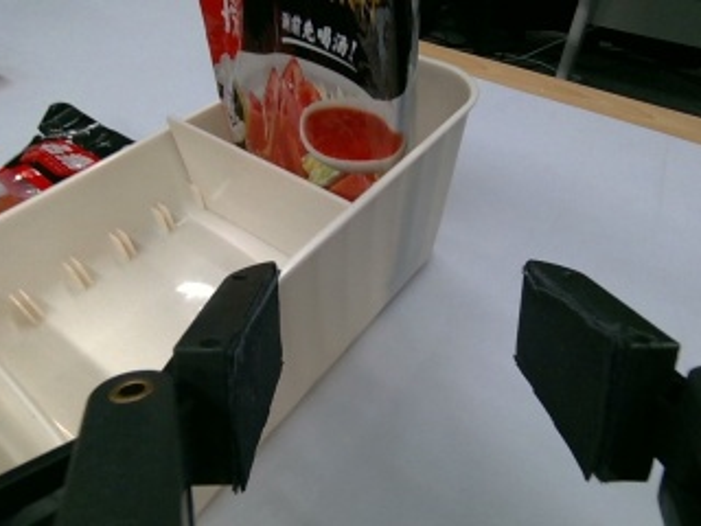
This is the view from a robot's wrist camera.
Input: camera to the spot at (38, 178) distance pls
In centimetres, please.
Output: About 26 centimetres.
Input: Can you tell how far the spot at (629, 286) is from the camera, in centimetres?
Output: About 24 centimetres.
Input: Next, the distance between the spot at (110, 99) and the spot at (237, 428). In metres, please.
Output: About 0.37 metres.
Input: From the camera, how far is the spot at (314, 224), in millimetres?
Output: About 209 millimetres.
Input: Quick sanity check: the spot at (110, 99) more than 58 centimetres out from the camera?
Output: No.
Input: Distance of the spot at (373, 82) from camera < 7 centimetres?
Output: No.
